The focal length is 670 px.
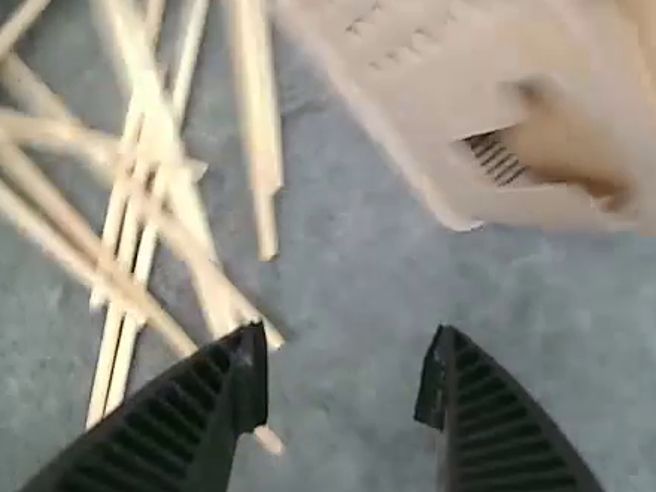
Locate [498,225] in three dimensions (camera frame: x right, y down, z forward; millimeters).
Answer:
(78, -9, 310)

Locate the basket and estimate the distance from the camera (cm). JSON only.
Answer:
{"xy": [424, 12], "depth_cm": 19.2}

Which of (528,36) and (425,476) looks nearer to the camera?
(528,36)

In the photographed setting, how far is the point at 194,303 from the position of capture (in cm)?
27.7

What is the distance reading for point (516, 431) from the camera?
4.02 inches

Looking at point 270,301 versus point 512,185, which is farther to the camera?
point 270,301

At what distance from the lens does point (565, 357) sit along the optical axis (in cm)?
32.0

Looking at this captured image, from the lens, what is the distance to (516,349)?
0.314 metres

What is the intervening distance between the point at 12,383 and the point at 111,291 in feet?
0.166

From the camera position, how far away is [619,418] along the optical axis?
32.8 cm

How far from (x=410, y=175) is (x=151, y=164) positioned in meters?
0.112

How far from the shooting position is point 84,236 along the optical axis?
0.872 feet

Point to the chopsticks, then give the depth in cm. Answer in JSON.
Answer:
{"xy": [148, 106], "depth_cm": 26.9}

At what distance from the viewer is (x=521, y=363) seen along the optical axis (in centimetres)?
31.5

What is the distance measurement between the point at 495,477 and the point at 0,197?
229mm

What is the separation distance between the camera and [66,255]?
0.865ft

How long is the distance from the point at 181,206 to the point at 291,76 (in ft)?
0.240

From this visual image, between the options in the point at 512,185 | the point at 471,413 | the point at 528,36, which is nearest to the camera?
the point at 471,413

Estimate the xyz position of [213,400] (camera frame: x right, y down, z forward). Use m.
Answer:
(-0.019, 0.025, 0.111)
